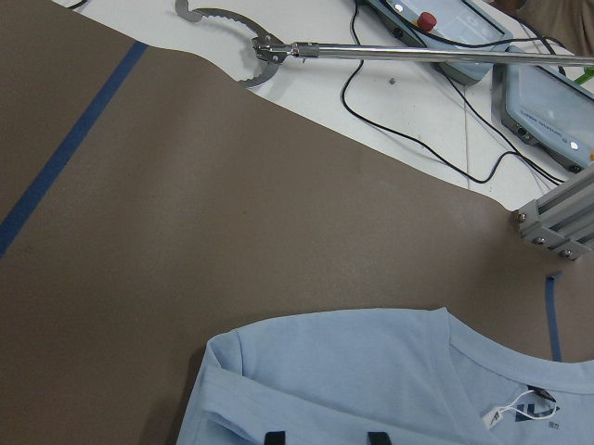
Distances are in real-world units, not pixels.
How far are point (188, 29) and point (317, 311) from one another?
41.1cm

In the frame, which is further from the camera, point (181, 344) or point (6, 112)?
point (6, 112)

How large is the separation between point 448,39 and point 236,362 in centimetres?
66.0

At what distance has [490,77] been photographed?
76.4 centimetres

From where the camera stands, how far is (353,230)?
1.093ft

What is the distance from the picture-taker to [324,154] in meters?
0.362

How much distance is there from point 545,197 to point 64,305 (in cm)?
38.6

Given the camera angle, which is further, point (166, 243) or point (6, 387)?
point (166, 243)

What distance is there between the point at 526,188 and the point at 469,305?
37.9cm

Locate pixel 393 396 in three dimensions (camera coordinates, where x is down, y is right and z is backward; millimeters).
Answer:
(111, 62, -278)

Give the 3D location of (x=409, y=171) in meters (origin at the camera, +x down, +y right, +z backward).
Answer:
(-0.048, 0.102, -0.392)

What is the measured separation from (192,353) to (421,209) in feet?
0.748

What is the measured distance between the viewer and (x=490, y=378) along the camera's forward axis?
1.033ft

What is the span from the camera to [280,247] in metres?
0.301

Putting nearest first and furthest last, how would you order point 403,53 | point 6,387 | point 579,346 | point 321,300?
point 6,387 < point 321,300 < point 579,346 < point 403,53

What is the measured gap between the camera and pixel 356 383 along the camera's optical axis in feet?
0.896

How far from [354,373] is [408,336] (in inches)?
2.13

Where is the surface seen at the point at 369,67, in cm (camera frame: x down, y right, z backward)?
(-23.3, 10.7, -63.7)

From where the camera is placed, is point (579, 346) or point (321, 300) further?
point (579, 346)

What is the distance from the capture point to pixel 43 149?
0.884 feet

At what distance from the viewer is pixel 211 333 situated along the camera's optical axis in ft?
0.835

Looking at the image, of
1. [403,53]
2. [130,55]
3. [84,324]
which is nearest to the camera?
[84,324]

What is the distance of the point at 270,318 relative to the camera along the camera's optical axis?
0.897ft
